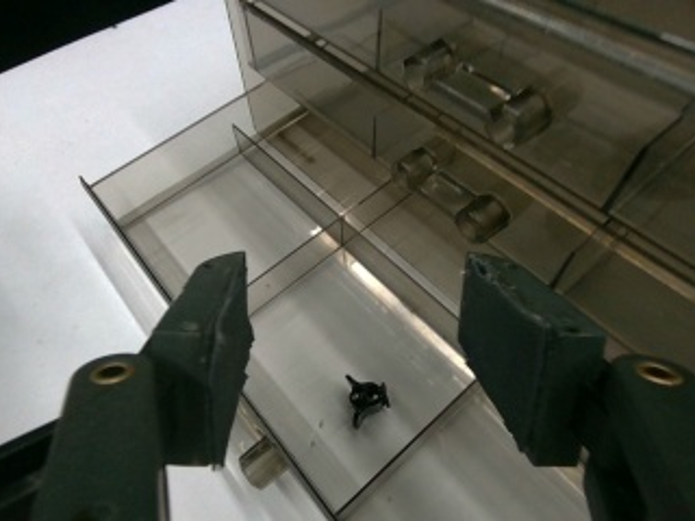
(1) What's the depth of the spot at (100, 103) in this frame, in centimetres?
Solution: 24.7
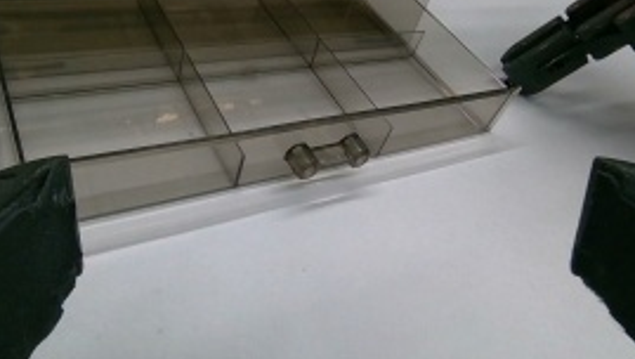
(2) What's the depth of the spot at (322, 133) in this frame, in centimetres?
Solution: 19.8
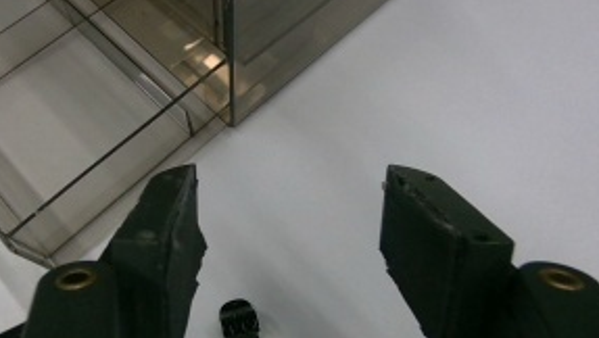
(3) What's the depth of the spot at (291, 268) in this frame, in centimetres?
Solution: 14.9
